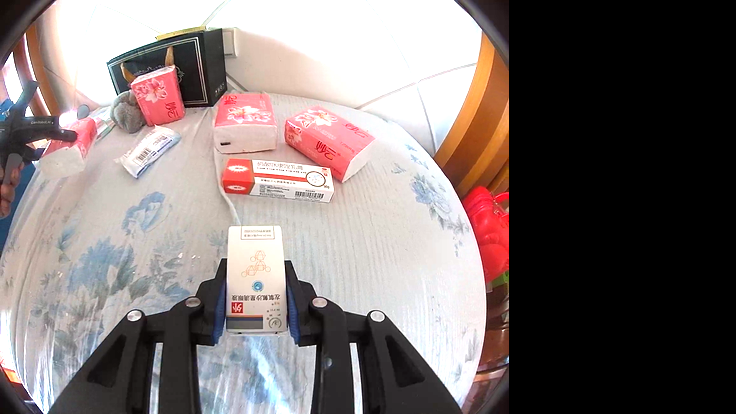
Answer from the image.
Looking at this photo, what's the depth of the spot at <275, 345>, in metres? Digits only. 0.151
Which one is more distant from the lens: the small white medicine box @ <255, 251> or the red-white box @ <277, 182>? red-white box
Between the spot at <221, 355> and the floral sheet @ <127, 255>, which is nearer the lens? spot at <221, 355>
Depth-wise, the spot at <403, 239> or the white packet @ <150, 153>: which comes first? spot at <403, 239>
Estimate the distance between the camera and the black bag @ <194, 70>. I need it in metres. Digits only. 0.308
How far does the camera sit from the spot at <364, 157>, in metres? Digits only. 0.244
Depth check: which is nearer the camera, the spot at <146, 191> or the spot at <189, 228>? spot at <189, 228>
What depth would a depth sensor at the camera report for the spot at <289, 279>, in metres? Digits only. 0.096
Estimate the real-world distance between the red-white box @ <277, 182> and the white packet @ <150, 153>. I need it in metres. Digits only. 0.216
